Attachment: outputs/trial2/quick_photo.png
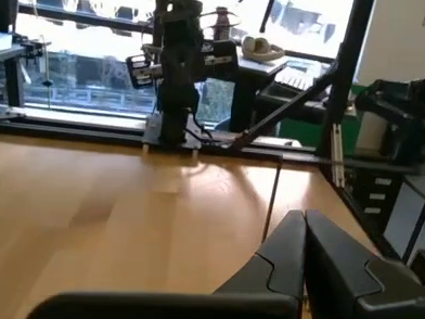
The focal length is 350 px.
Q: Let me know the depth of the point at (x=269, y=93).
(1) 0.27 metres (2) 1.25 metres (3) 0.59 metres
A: 2
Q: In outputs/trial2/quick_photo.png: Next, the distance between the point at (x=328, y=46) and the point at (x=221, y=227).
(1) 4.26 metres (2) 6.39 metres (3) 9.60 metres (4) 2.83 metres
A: 4
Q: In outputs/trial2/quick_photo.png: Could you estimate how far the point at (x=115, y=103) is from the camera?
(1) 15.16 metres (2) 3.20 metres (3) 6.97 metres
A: 2
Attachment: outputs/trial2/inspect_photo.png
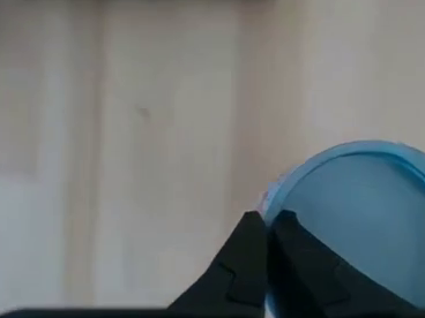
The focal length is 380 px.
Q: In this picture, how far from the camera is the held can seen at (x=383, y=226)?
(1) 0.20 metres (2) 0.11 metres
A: 2
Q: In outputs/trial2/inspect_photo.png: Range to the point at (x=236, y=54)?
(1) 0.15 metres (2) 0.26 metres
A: 2
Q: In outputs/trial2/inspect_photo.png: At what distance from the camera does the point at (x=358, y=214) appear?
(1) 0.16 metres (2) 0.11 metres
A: 2
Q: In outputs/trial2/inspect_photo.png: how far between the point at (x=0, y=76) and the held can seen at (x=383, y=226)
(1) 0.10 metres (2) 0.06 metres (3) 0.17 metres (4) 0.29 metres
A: 4
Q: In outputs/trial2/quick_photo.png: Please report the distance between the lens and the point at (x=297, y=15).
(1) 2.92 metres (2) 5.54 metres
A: 1
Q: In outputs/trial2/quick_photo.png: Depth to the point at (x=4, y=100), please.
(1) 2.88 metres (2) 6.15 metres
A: 1
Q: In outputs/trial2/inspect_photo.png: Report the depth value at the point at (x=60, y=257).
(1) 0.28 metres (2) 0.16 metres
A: 1
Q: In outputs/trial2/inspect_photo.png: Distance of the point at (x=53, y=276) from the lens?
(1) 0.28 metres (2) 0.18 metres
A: 1
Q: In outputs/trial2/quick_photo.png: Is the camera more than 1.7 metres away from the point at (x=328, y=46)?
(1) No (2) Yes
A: 2
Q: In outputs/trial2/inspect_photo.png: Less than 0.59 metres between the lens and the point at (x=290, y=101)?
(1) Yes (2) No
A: 1
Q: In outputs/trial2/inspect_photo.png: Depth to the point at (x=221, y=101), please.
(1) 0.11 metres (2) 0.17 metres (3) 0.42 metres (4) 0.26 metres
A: 4
